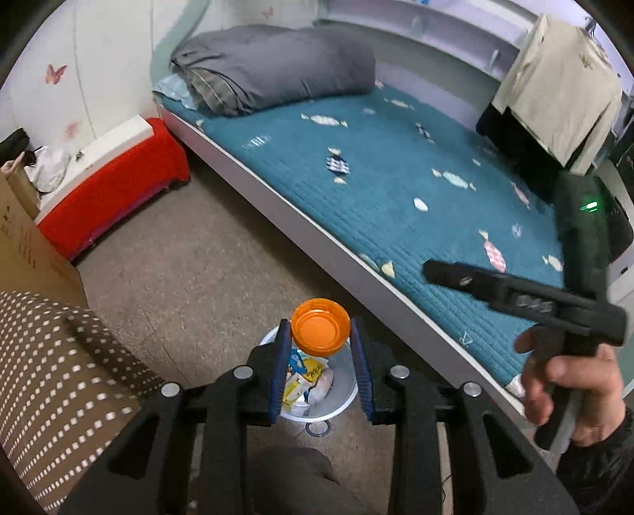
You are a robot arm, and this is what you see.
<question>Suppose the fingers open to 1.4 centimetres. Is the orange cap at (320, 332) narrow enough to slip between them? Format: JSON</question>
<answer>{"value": false}</answer>
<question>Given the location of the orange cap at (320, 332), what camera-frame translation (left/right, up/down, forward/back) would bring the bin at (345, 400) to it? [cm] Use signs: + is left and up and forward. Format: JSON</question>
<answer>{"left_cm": 6.1, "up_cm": 28.1, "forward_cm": -38.4}</answer>
